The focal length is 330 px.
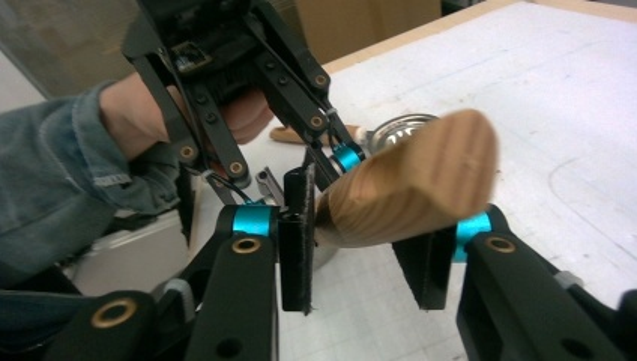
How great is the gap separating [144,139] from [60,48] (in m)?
2.608

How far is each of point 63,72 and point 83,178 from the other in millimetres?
2627

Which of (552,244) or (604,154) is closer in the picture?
(552,244)

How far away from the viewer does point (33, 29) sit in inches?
80.62

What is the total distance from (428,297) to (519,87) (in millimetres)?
322

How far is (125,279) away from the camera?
1.253m

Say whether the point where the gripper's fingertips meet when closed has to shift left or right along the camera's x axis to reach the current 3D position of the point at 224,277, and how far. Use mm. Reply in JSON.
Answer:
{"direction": "left", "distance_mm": 26}

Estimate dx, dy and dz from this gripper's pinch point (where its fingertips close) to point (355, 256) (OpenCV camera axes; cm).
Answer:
(1.8, 4.9, 12.3)

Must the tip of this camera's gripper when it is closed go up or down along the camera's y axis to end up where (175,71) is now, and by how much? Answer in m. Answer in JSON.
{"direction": "up", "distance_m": 0.056}

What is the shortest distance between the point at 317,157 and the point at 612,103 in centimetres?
27.9

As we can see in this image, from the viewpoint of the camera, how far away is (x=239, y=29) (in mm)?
159

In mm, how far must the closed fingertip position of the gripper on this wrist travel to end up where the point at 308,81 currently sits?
75

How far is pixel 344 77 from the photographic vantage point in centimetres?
47.2

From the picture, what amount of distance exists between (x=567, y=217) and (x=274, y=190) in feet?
0.625

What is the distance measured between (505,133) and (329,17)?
1630mm

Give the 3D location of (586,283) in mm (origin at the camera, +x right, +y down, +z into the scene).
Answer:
(145, 56, 176)

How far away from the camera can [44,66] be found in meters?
2.177

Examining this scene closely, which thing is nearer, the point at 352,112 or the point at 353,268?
the point at 353,268

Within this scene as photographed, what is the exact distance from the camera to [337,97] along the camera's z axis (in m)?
0.434

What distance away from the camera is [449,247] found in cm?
7.7

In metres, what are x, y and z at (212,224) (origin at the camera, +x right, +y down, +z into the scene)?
(-0.102, 0.043, 0.313)

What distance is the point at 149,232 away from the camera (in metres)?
1.430

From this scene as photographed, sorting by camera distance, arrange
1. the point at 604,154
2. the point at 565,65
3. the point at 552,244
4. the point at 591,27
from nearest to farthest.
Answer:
1. the point at 552,244
2. the point at 604,154
3. the point at 565,65
4. the point at 591,27

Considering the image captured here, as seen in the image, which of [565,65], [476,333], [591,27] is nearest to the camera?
[476,333]

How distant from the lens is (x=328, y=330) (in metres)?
0.201

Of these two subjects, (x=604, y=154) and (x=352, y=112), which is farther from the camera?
(x=352, y=112)

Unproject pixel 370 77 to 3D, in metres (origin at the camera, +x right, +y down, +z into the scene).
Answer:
(0.071, -0.140, 0.447)
